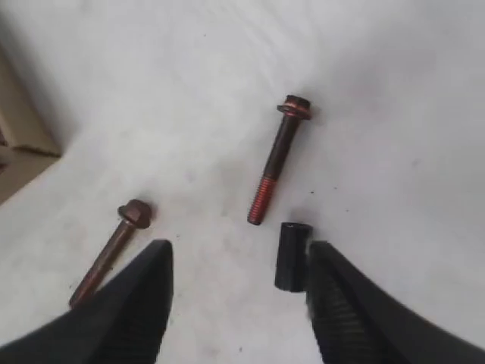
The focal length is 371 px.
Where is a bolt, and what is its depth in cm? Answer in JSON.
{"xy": [276, 159], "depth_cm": 20.6}
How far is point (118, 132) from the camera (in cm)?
23.2
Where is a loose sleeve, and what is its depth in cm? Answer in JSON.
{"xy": [293, 255], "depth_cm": 19.7}
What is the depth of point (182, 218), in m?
0.221
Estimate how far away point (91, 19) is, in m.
0.240
